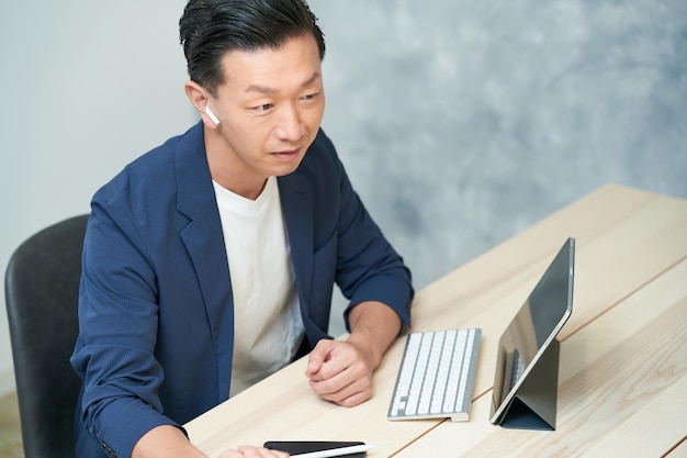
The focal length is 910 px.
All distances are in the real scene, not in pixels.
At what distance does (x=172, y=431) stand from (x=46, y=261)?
1.70ft

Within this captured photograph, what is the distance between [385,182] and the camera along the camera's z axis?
10.4 feet

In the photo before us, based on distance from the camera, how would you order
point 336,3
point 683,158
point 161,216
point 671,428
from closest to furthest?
point 671,428, point 161,216, point 683,158, point 336,3

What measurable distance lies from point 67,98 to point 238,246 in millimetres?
1534

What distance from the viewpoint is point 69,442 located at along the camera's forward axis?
1.74 metres

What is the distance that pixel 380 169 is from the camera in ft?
10.4

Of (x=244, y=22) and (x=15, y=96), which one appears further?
(x=15, y=96)

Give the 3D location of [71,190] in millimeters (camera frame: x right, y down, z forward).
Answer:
(-926, -131, 3100)

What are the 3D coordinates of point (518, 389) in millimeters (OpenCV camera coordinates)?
(264, 241, 1368)

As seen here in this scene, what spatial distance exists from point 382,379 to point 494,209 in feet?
4.89

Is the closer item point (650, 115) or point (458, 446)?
point (458, 446)

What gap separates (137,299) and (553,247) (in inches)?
35.5

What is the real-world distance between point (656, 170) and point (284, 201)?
4.09 ft

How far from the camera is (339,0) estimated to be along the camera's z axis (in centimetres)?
303

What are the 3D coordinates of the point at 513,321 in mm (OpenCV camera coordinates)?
(292, 159, 1565)

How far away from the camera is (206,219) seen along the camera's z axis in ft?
5.33

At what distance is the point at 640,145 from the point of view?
254cm

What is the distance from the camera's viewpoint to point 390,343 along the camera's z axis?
5.42 feet

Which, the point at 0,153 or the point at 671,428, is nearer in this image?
the point at 671,428

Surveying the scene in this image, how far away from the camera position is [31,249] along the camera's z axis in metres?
1.68

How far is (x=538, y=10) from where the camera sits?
8.57 feet

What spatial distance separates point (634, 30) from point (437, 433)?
4.94 ft

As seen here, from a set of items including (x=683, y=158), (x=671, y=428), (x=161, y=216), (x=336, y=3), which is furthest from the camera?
(x=336, y=3)
